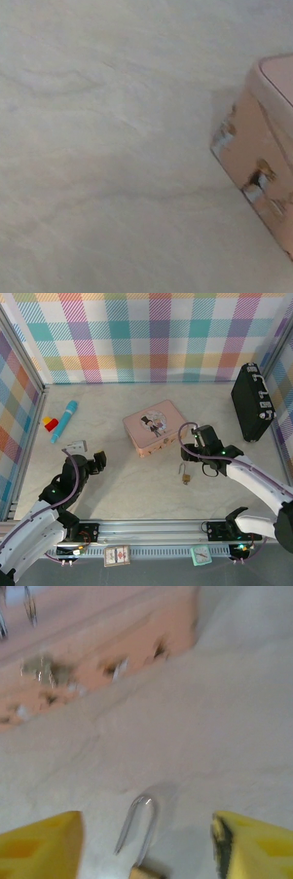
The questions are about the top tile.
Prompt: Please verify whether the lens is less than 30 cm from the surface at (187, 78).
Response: no

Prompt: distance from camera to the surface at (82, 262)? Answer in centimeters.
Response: About 24.9 cm from the camera.

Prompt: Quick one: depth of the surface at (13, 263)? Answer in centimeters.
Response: I'd estimate 23.6 cm.

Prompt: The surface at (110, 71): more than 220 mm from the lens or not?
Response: yes

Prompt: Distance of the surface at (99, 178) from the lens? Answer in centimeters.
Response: 29.5 cm, roughly.

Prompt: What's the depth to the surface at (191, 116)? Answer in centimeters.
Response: 36.4 cm.

